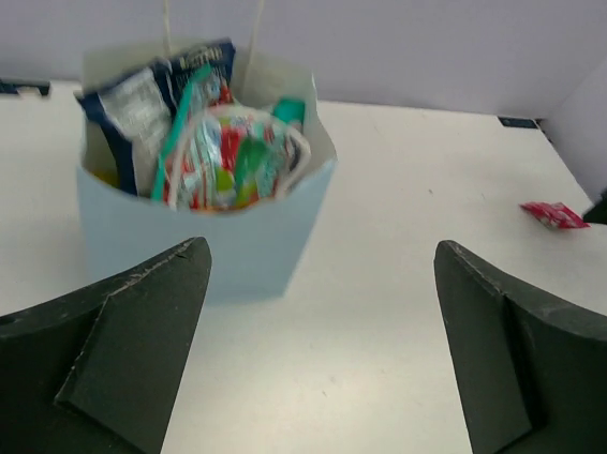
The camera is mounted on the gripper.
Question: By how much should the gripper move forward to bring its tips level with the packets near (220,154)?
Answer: 17.5 centimetres ahead.

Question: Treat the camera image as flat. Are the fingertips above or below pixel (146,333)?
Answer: The fingertips appear above pixel (146,333) in the camera image.

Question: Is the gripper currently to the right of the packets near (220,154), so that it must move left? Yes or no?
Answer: Yes

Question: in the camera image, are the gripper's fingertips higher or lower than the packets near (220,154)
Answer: In the camera image, the gripper's fingertips appear lower than the packets near (220,154).

